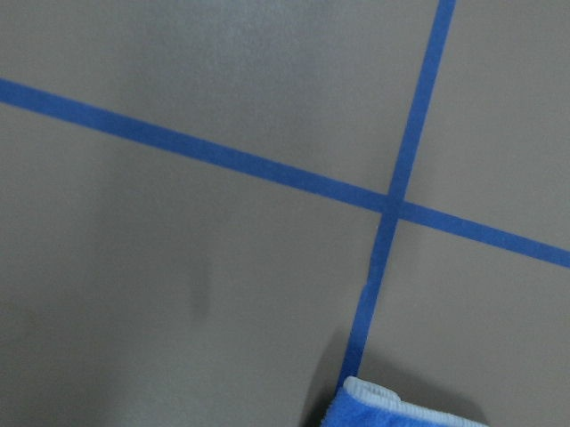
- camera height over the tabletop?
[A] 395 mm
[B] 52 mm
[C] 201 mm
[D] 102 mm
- C
